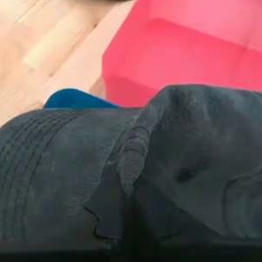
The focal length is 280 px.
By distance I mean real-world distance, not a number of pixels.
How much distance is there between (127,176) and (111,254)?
0.212 feet

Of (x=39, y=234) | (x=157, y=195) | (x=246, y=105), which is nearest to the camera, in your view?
(x=157, y=195)

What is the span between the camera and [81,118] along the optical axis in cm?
13.9

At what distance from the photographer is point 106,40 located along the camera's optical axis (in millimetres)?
356

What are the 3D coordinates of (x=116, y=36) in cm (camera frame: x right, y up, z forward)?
(-1.4, 9.0, 26.9)

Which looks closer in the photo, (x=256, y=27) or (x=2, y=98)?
(x=2, y=98)

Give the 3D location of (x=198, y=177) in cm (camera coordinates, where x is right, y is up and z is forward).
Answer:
(3.1, -2.2, 13.7)

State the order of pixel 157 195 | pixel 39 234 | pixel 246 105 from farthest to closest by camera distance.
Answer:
pixel 246 105 > pixel 39 234 > pixel 157 195

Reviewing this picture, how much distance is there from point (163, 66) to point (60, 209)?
268 mm

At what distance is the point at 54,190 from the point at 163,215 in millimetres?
61

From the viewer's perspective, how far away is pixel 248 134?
0.445ft

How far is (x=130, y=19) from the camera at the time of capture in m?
0.292

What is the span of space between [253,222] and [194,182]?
0.042m

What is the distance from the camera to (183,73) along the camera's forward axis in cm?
34.7

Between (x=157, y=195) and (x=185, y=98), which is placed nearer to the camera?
(x=157, y=195)

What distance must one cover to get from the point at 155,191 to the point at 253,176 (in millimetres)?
77

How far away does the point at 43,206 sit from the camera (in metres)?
0.115

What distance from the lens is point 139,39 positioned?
0.363m

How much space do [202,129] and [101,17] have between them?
0.299 metres

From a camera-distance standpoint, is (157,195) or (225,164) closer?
(157,195)

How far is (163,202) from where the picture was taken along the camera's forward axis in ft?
0.261

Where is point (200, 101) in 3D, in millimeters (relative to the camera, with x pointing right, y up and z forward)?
(29, 13, 125)

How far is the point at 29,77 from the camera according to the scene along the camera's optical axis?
312 millimetres
